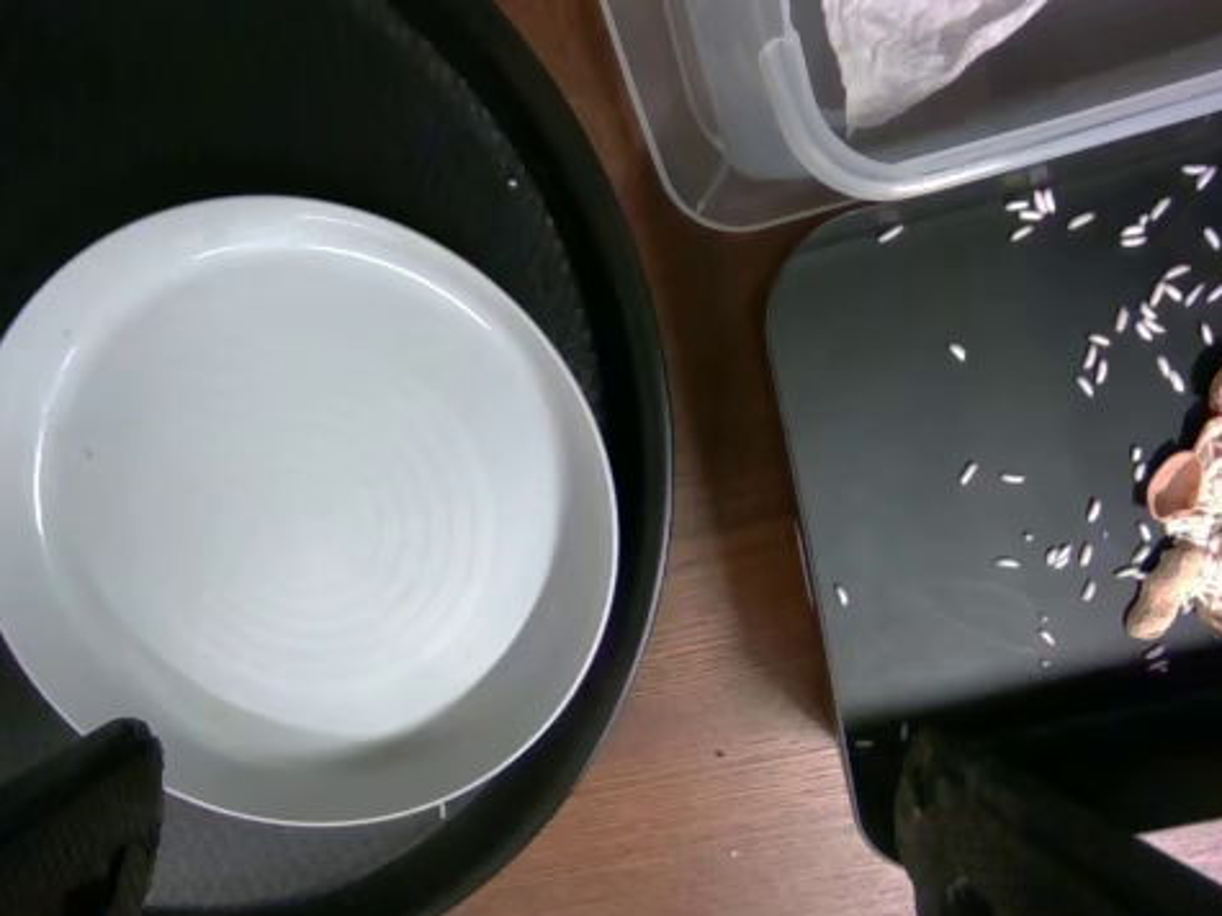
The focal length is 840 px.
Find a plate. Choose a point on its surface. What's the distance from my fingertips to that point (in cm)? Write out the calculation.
Where the fingertips would meet: pixel (523, 768), depth ≈ 9.5 cm
Plate: pixel (294, 518), depth ≈ 25.5 cm
Ahead = object depth - fingertip depth = 25.5 - 9.5 = 16.0 cm
Right of the fingertips ≈ -7.0 cm
Down from the fingertips ≈ -1.7 cm
Total distance = √(ahead² + right² + down²) = √(16.0² + (-7.0)² + (-1.7)²) = 17.5 cm
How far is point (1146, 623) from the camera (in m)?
0.254
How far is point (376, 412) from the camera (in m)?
0.245
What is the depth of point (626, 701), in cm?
27.3
